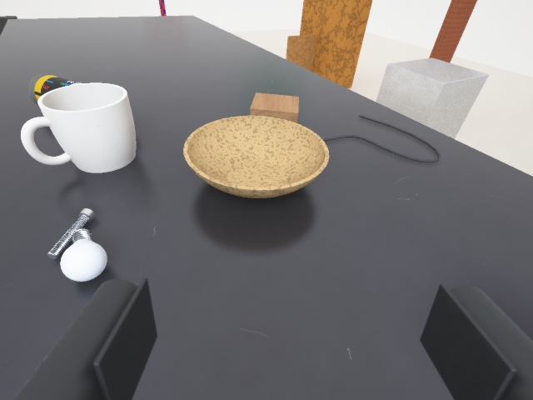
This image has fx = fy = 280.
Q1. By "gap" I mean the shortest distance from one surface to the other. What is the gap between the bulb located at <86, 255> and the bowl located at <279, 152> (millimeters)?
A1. 103

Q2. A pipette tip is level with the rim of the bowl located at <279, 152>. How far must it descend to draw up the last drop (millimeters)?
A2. 42

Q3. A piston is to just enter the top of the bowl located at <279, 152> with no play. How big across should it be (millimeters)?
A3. 154

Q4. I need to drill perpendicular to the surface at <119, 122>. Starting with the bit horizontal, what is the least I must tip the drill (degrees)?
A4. 2

